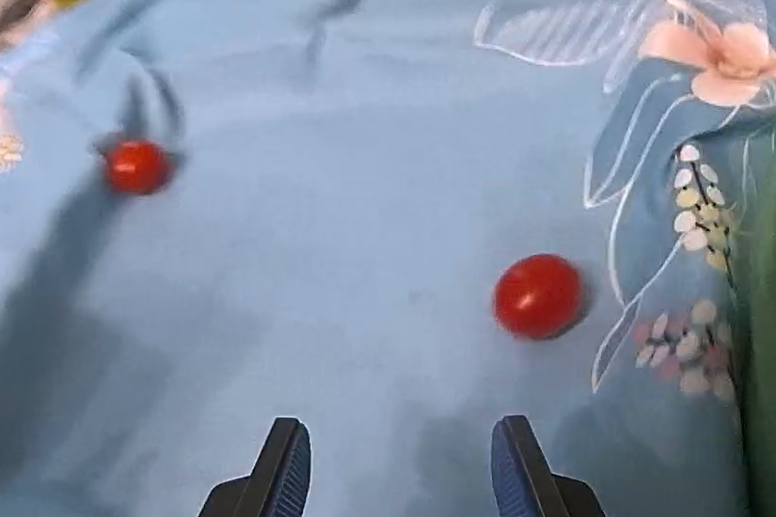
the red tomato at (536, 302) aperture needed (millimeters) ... 28
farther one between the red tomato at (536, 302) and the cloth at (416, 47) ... cloth
